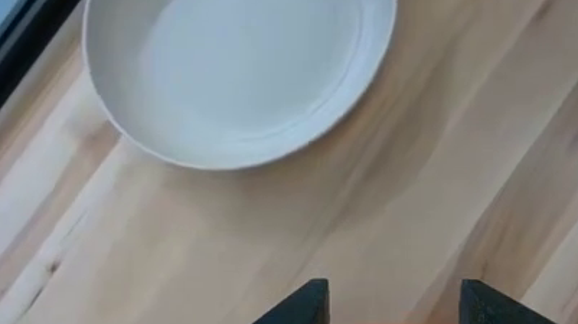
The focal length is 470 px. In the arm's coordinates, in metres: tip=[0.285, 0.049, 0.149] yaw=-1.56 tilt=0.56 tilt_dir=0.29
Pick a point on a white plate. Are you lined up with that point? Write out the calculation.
White plate: at (237, 42)
Where the gripper would land: (424, 304)
Offset right in the picture ≈ -0.117 m
Offset up in the picture ≈ 0.171 m
Picture right, in the arm's axes = (cos(yaw), sin(yaw)) = (cos(-1.56), sin(-1.56)) = (0.011, -1.000)
Picture up, in the arm's axes = (-sin(yaw), cos(yaw)) = (1.000, 0.011)
Move = offset right × picture right + offset up × picture up = -0.117 × (0.011, -1.000) + 0.171 × (1.000, 0.011) = (0.170, 0.119) m
Goal = tip + move = (0.285, 0.049) + (0.170, 0.119) = (0.455, 0.168) m
Distance to move = √(0.170² + 0.119²) = 0.208 m
Lined up (within 0.02 m)? 0.208 ≥ 0.02, so no
